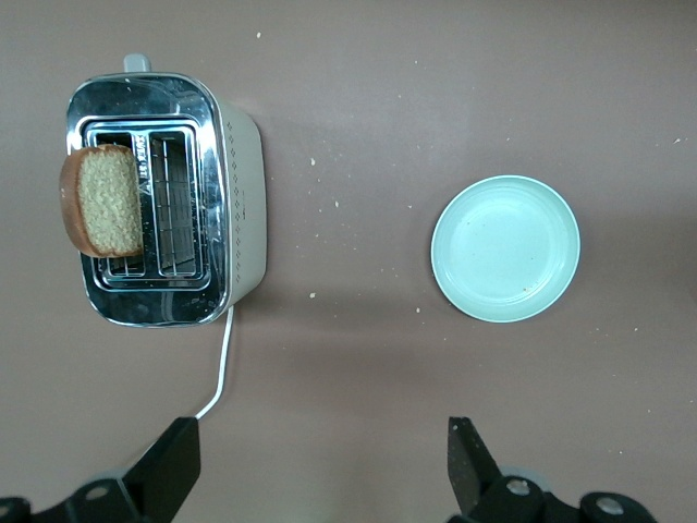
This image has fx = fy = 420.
| measured depth of point column 317, row 382 | 620 millimetres |
| distance from camera to point column 565, row 149 | 559 millimetres |
| lens-to-point column 590, row 282 distance | 586 millimetres |
| point column 619, row 418 camera depth | 615 millimetres |
| viewer distance to point column 413, row 293 | 595 millimetres |
| point column 187, row 340 observed depth | 616 millimetres |
| Euclidean distance point column 187, row 340 to point column 619, row 418 | 644 millimetres |
| point column 363, row 464 distance to camera | 639 millimetres |
